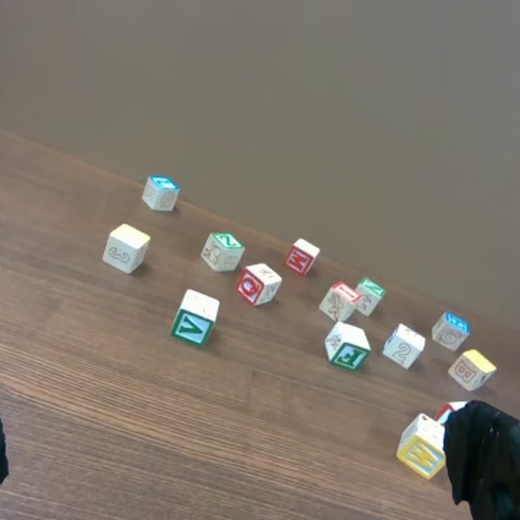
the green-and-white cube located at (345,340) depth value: 43.6 cm
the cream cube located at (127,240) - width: 3.5 cm
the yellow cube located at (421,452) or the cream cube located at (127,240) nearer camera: The yellow cube
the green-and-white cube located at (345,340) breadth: 4.1 cm
